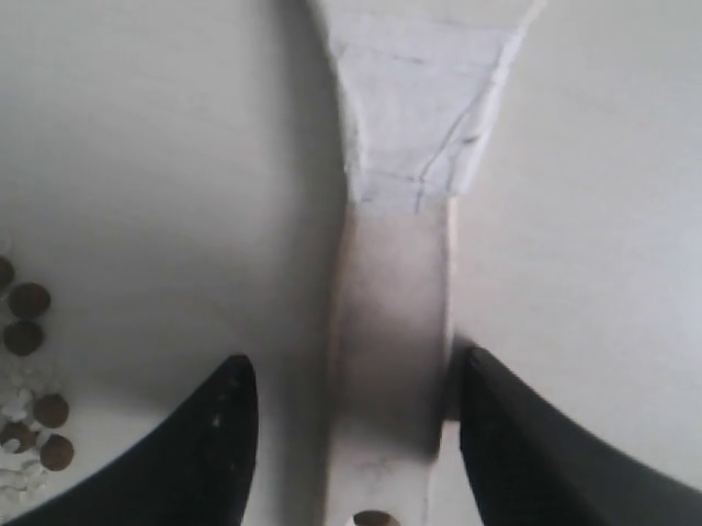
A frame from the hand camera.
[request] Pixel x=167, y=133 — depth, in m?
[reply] It's about 0.111 m away.
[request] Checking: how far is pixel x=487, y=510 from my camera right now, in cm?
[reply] I'd estimate 10.1 cm.
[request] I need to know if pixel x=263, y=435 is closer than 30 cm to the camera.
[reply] yes
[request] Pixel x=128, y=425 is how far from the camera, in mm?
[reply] Estimated at 131 mm.
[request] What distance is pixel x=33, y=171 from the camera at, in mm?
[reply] 114 mm.
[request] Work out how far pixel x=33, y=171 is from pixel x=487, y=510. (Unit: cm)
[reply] Roughly 11.3 cm in a straight line.
